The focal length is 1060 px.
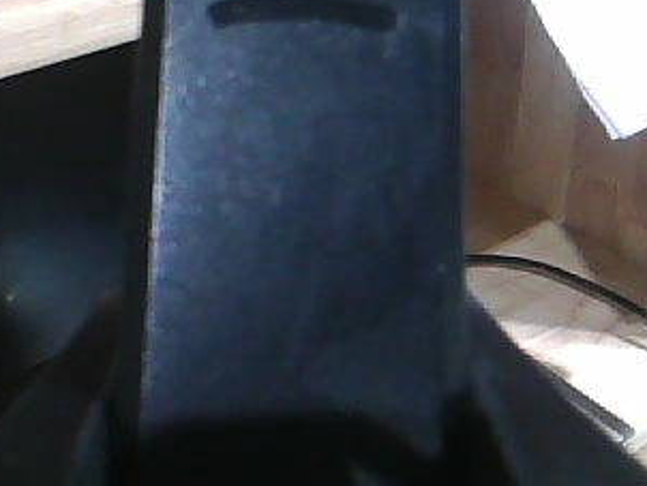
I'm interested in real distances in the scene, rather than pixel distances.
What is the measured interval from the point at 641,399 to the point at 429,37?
0.580 metres

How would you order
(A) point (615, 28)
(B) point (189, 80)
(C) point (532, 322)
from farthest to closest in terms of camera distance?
(C) point (532, 322)
(A) point (615, 28)
(B) point (189, 80)

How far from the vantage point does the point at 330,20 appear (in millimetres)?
96

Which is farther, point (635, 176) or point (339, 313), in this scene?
point (635, 176)

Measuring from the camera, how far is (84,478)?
91mm

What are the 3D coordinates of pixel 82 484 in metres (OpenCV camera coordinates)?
(-0.020, 0.020, 0.091)

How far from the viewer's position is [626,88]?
0.346 m

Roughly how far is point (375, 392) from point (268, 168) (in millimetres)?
22

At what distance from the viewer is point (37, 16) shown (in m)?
0.279

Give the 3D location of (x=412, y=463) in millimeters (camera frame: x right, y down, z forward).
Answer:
(8, 19, 98)

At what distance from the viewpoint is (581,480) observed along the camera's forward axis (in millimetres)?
86

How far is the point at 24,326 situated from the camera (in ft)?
1.985

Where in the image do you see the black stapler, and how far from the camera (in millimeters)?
(298, 56), 96 millimeters

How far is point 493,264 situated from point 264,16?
25.64 inches

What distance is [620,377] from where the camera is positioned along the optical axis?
65.2cm

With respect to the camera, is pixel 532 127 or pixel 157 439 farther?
pixel 532 127

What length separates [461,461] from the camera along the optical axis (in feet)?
0.328

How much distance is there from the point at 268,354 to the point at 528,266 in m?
0.652
